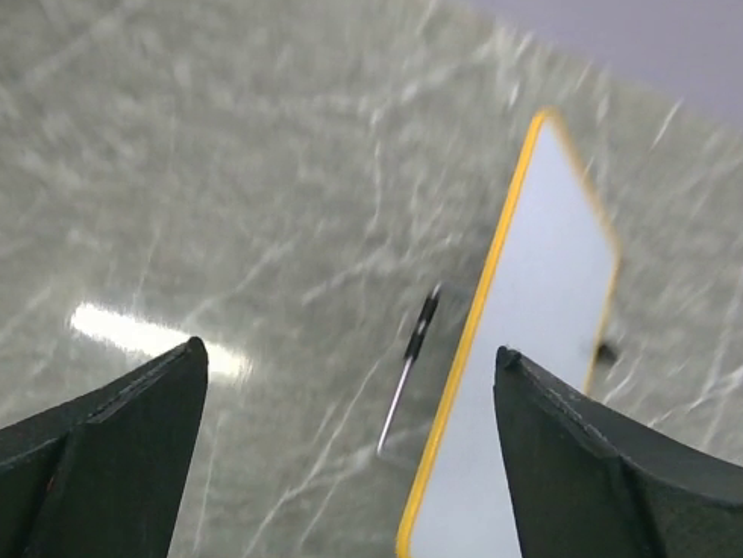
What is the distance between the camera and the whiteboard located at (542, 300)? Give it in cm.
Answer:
approximately 41.0 cm
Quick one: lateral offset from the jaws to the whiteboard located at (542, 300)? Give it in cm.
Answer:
right 12.1 cm
